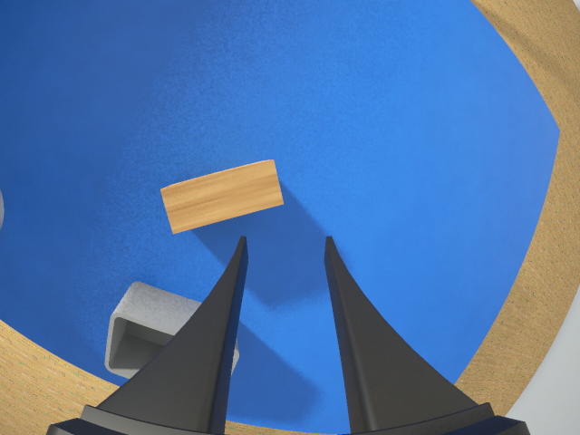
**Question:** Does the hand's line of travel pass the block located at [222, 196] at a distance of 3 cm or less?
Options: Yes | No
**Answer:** No

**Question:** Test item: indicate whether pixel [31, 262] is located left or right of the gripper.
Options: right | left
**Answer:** left

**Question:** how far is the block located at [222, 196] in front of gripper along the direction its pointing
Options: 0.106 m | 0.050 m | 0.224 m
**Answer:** 0.106 m

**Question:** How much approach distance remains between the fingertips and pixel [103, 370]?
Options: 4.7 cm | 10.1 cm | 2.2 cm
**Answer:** 4.7 cm

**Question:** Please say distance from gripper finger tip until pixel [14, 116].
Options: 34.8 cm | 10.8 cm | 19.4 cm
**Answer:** 34.8 cm

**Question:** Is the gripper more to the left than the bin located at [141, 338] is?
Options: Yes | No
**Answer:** No

